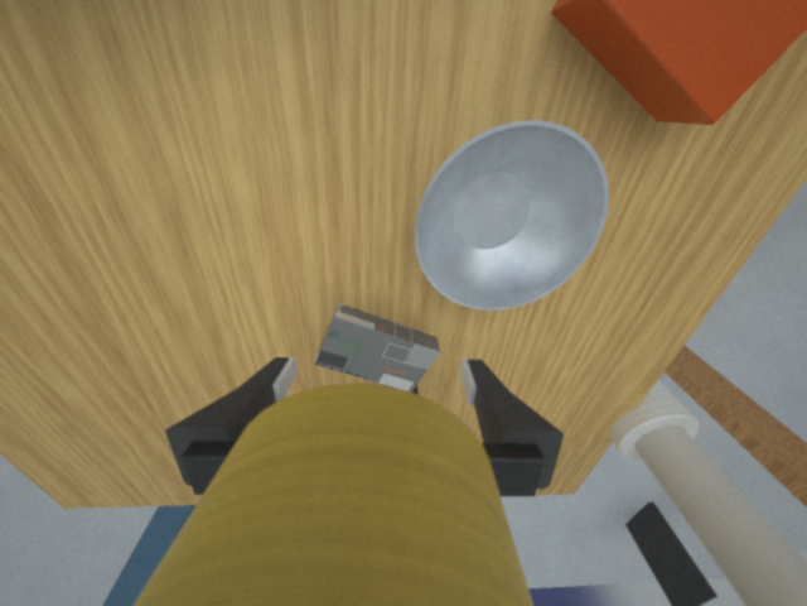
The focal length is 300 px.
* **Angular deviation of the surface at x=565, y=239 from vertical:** 36°
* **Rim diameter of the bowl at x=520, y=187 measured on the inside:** 11.2 cm
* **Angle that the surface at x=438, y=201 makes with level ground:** 48°
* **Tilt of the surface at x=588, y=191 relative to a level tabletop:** 63°
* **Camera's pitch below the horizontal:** 57°
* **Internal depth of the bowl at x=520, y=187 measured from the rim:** 3.7 cm
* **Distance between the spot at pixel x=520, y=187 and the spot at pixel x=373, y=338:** 15.6 cm
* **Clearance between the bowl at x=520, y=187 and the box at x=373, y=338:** 6.1 cm
